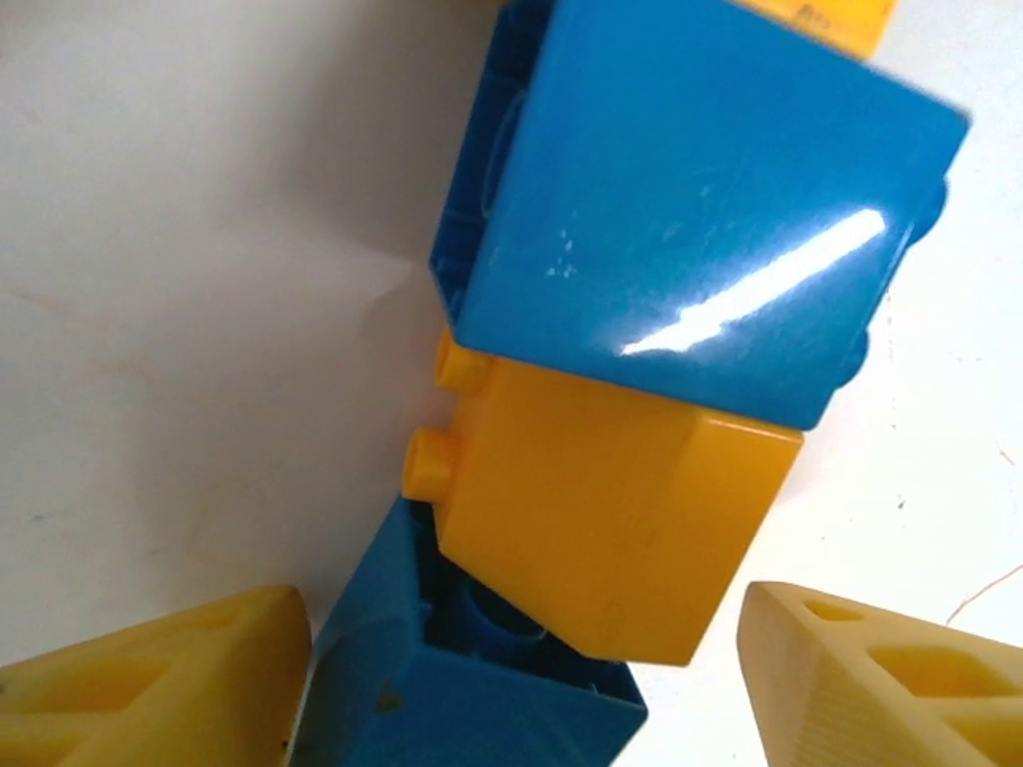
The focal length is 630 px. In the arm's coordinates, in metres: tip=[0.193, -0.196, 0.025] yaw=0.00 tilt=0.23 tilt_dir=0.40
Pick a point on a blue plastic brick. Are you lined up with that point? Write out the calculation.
Blue plastic brick: at (691, 198)
Where the gripper would land: (522, 616)
Error right in the image: about 0.009 m
Error up in the image: about 0.062 m
Image right, in the arm's axes = (cos(yaw), sin(yaw)) = (cos(0.00), sin(0.00)) = (1.000, 0.000)
Image up, in the arm's axes = (-sin(yaw), cos(yaw)) = (0.000, 1.000)
Move = error right * image right + error up * image up = 0.009 * (1.000, 0.000) + 0.062 * (0.000, 1.000) = (0.009, 0.062) m
Goal = tip + move = (0.193, -0.196) + (0.009, 0.062) = (0.202, -0.134) m
Distance to move = sqrt(0.009^2 + 0.062^2) = 0.063 m
Lined up (within 0.02 m)? 0.063 >= 0.02, so no
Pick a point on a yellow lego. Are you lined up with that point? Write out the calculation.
Yellow lego: at (605, 504)
Where the gripper would land: (522, 616)
Error right in the image: about 0.005 m
Error up in the image: about 0.030 m
Image right, in the arm's axes = (cos(yaw), sin(yaw)) = (cos(0.00), sin(0.00)) = (1.000, 0.000)
Image up, in the arm's axes = (-sin(yaw), cos(yaw)) = (0.000, 1.000)
Move = error right * image right + error up * image up = 0.005 * (1.000, 0.000) + 0.030 * (0.000, 1.000) = (0.005, 0.030) m
Goal = tip + move = (0.193, -0.196) + (0.005, 0.030) = (0.198, -0.166) m
Distance to move = sqrt(0.005^2 + 0.030^2) = 0.030 m
Lined up (within 0.02 m)? 0.030 >= 0.02, so no
